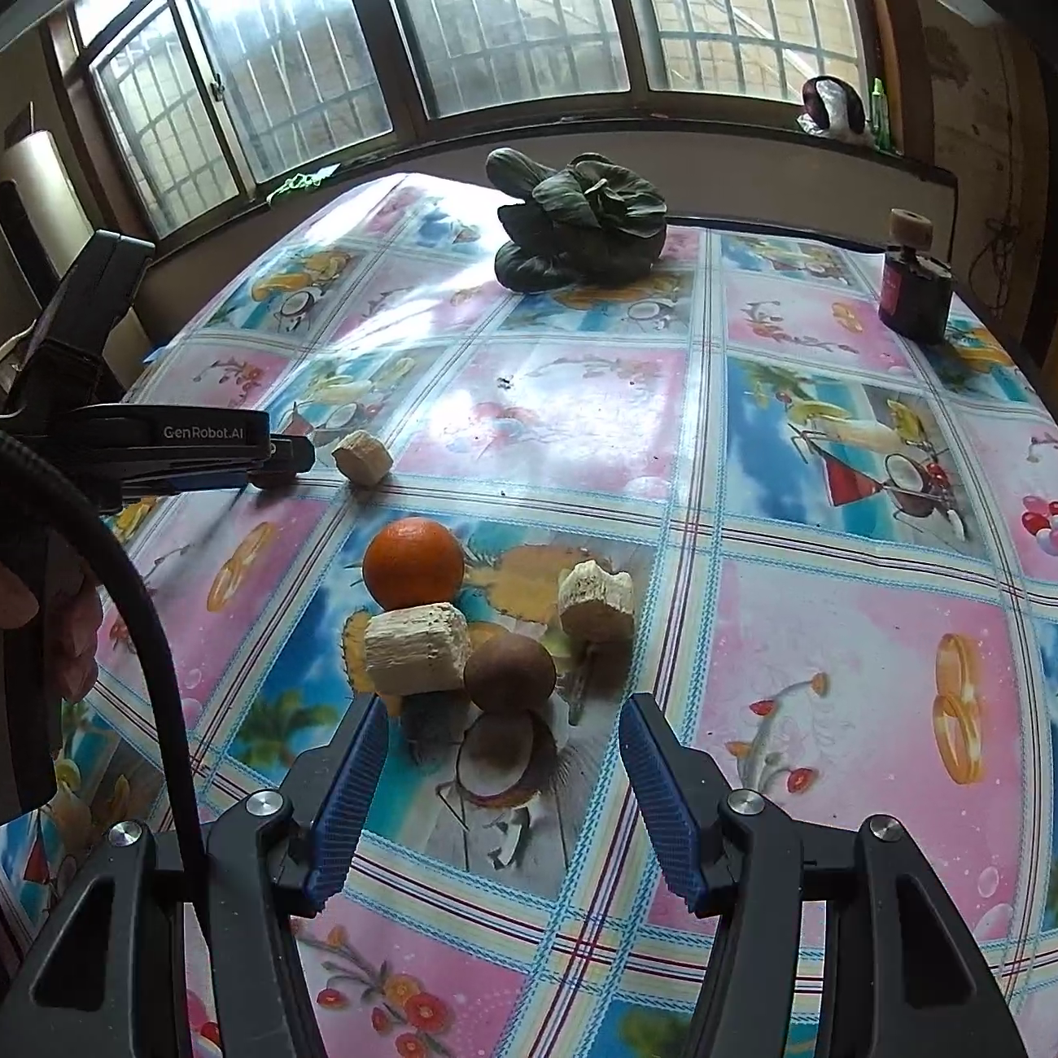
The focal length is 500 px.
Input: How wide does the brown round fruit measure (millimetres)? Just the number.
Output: 26
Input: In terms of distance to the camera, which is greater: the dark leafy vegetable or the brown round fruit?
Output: dark leafy vegetable
